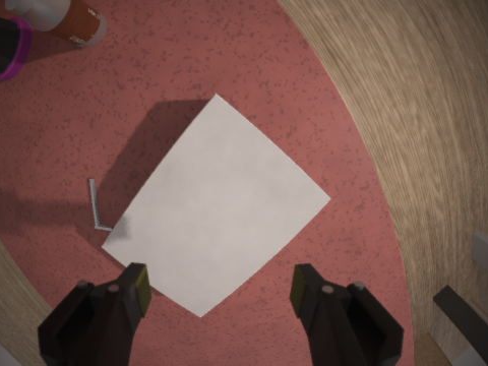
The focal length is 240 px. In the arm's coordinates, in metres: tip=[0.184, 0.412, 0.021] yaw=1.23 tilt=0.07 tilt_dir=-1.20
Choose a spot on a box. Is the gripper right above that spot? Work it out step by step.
Box: at (215, 209)
Spot straight below the gripper: (226, 215)
Offset right in the image ≈ -0.010 m
Offset up in the image ≈ 0.005 m
Image right, in the arm's axes = (cos(yaw), sin(yaw)) = (cos(1.23), sin(1.23)) = (0.334, 0.942)
Image up, in the arm's axes = (-sin(yaw), cos(yaw)) = (-0.942, 0.334)
Move = offset right * image right + offset up * image up = -0.010 * (0.334, 0.942) + 0.005 * (-0.942, 0.334) = (-0.008, -0.008) m
Target = tip + move = (0.184, 0.412) + (-0.008, -0.008) = (0.176, 0.404) m
Length of the move = sqrt((-0.008)^2 + (-0.008)^2) = 0.011 m
Lined up (within 0.02 m)? 0.011 < 0.02, so yes
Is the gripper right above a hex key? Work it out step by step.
Hex key: at (96, 207)
Spot straight below the gripper: (226, 215)
Offset right in the image ≈ -0.150 m
Offset up in the image ≈ -0.015 m (as if seen from straight overhead; perspective puts the point's pixel above the landing spot)
Image right, in the arm's axes = (cos(yaw), sin(yaw)) = (cos(1.23), sin(1.23)) = (0.334, 0.942)
Image up, in the arm's axes = (-sin(yaw), cos(yaw)) = (-0.942, 0.334)
Move = offset right * image right + offset up * image up = -0.150 * (0.334, 0.942) + (-0.015) * (-0.942, 0.334) = (-0.036, -0.146) m
Target = tip + move = (0.184, 0.412) + (-0.036, -0.146) = (0.148, 0.266) m
Length of the move = sqrt((-0.036)^2 + (-0.146)^2) = 0.150 m
Lined up (within 0.02 m)? 0.150 >= 0.02, so no
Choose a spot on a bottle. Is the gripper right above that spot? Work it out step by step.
Bottle: at (62, 19)
Spot straight below the gripper: (226, 215)
Offset right in the image ≈ -0.140 m
Offset up in the image ≈ 0.172 m
Image right, in the arm's axes = (cos(yaw), sin(yaw)) = (cos(1.23), sin(1.23)) = (0.334, 0.942)
Image up, in the arm's axes = (-sin(yaw), cos(yaw)) = (-0.942, 0.334)
Move = offset right * image right + offset up * image up = -0.140 * (0.334, 0.942) + 0.172 * (-0.942, 0.334) = (-0.209, -0.074) m
Target = tip + move = (0.184, 0.412) + (-0.209, -0.074) = (-0.025, 0.338) m
Length of the move = sqrt((-0.209)^2 + (-0.074)^2) = 0.222 m
Lined up (within 0.02 m)? 0.222 >= 0.02, so no
